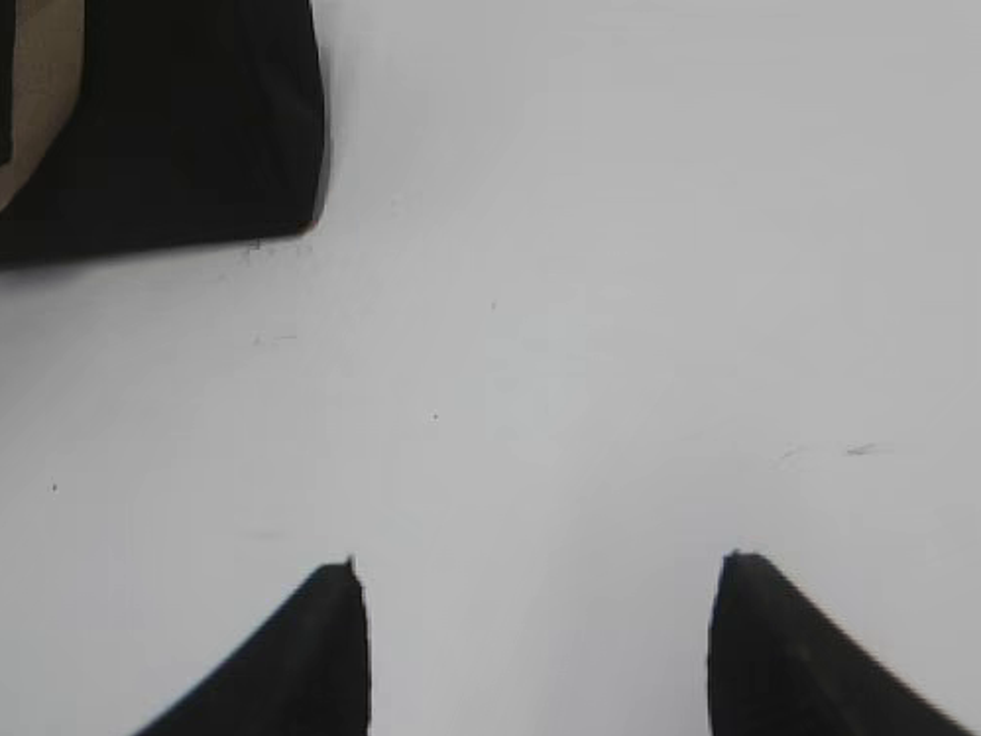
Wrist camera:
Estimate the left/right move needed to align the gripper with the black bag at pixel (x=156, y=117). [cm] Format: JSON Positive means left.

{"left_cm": 15.5}

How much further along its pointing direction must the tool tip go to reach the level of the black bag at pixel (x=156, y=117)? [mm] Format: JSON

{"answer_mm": 330}

